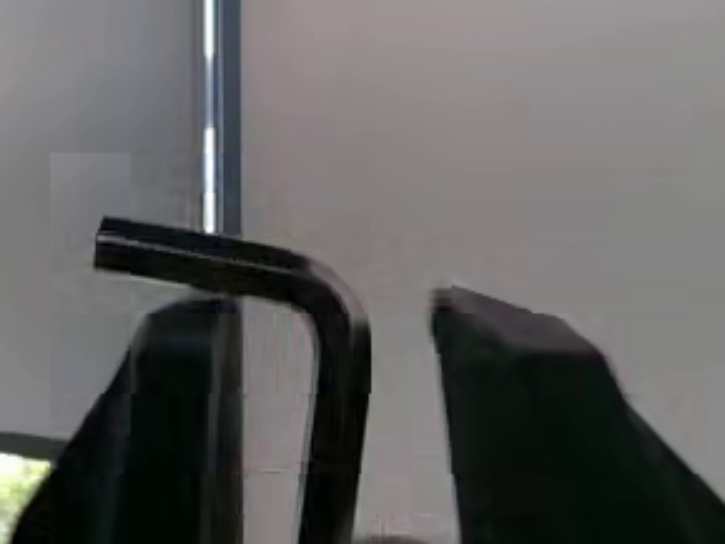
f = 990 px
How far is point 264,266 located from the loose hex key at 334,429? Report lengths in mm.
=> 18 mm.
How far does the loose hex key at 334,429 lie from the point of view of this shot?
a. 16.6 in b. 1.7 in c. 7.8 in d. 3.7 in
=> d. 3.7 in
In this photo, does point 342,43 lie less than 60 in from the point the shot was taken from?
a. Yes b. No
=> a. Yes
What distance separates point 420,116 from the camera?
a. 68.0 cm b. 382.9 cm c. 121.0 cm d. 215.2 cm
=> a. 68.0 cm
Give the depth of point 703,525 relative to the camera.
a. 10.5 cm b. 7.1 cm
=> b. 7.1 cm
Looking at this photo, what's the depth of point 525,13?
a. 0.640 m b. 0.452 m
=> a. 0.640 m
